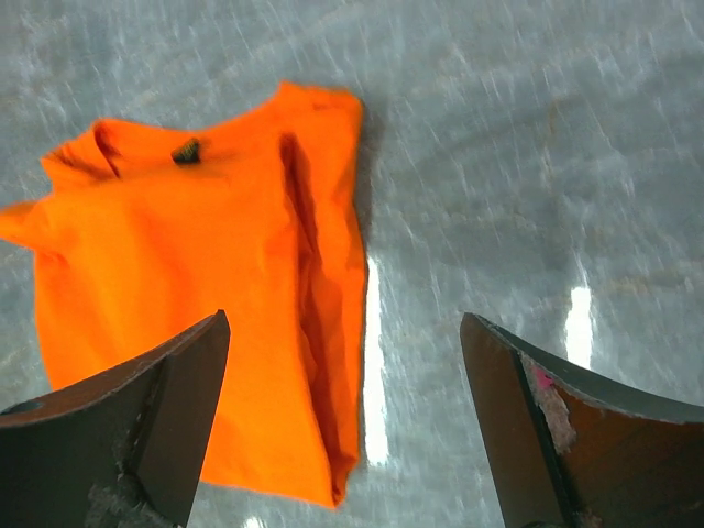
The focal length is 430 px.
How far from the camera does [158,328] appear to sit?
9.81 inches

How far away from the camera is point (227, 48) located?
0.850 ft

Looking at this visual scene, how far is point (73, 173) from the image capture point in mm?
285

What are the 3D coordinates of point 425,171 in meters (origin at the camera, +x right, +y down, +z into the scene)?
(0.039, -0.049, 0.222)

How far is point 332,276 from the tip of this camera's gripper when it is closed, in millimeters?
83

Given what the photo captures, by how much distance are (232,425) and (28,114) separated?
0.29 m

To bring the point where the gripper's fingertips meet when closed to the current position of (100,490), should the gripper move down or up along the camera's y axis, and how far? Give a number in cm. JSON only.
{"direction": "down", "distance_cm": 1.8}

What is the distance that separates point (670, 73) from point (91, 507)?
24.2 cm

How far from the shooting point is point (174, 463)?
10.4cm

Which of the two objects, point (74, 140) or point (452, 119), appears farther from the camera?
point (74, 140)

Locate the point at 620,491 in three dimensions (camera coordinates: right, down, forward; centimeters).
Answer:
(4.1, 3.4, 6.4)

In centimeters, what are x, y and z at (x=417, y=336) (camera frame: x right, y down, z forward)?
(3.6, 3.8, 23.1)

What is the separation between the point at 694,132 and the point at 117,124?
0.32m

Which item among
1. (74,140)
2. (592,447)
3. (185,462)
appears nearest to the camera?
(592,447)

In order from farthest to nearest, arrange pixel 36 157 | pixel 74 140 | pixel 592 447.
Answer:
pixel 36 157 → pixel 74 140 → pixel 592 447

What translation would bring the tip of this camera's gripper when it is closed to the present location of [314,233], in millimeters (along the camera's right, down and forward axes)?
(-17, -37, 78)

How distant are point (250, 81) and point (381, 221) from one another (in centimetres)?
11.7

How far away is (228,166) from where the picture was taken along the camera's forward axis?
0.23m

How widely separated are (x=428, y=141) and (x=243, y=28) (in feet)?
0.44

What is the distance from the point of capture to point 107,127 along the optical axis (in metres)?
0.29

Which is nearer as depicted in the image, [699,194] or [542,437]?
[542,437]

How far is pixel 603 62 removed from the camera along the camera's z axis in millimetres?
188

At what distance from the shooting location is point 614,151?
0.622 ft

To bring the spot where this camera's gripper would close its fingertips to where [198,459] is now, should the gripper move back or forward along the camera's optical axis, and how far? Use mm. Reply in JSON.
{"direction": "back", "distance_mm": 29}

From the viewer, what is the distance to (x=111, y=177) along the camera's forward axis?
0.950 ft

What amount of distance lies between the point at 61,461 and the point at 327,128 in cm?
18.0
